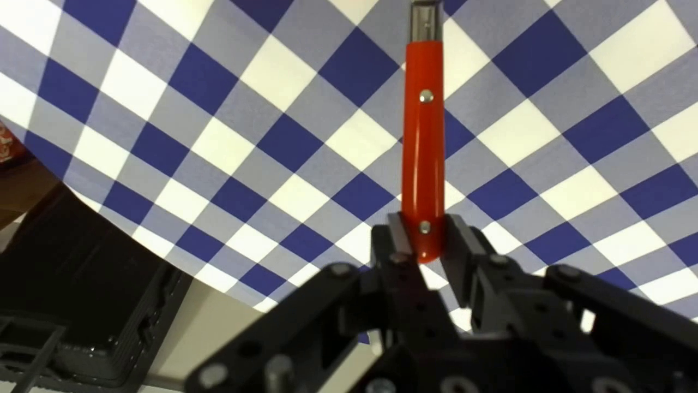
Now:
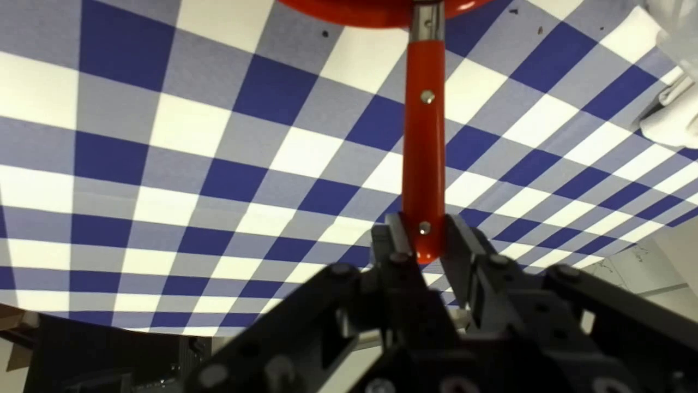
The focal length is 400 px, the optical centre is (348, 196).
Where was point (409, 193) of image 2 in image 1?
moved
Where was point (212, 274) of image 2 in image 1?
[195, 145]
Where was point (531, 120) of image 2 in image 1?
[632, 41]
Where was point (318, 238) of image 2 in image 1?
[327, 140]
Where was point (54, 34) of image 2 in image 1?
out of view
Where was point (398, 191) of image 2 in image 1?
hidden
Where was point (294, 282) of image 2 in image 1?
[279, 208]
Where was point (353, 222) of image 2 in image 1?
[373, 130]
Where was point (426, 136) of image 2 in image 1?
moved
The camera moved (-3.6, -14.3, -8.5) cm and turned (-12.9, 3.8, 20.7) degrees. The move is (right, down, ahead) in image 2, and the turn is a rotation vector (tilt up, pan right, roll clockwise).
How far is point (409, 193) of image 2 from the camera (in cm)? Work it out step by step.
Match in image 1: it moved, so can't triangulate
Depth ~ 15.9 cm
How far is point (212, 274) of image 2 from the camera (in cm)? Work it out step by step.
Match in image 1: (195, 145)
Lens distortion: small
Corrected for the turn = (195, 145) rotated by (12.9, -3.8, -20.7) degrees = (132, 116)
Shift in y = 116 - 274 = -158 px
Pixels from centre = 116 - 196 = -80 px
Depth = (focal length * move down - pixels from centre * move ahead) / shift = (400 * (-14.3) - (-80) * (-8.5)) / (-158) = (-5720 - 680) / (-158) = -6400 / (-158) = 40.5 cm
